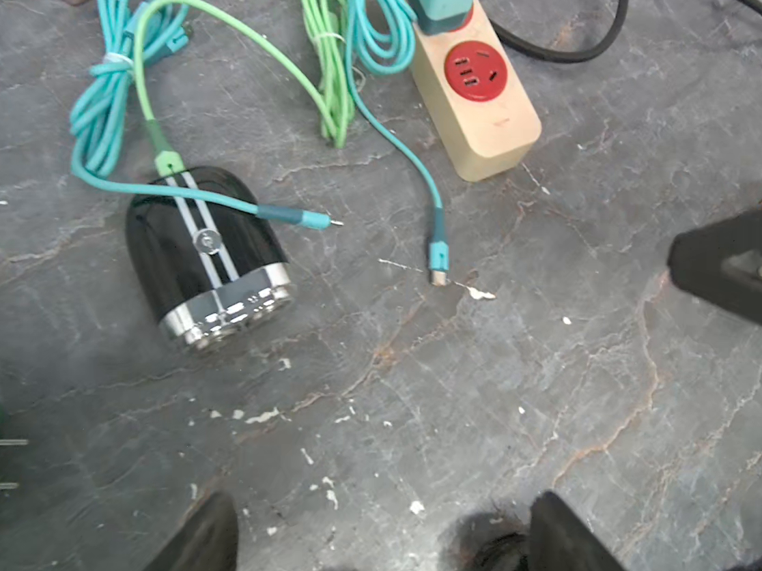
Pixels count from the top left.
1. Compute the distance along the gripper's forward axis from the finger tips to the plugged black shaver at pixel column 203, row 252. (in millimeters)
About 99 millimeters
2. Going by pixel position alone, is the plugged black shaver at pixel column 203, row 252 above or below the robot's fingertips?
Above
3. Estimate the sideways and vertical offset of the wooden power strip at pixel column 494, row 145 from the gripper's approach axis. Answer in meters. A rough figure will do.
Right: 0.06 meters, up: 0.02 meters
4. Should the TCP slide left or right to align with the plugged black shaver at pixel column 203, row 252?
Left
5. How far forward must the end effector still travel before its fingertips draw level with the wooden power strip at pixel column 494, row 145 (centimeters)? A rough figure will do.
About 18 centimeters
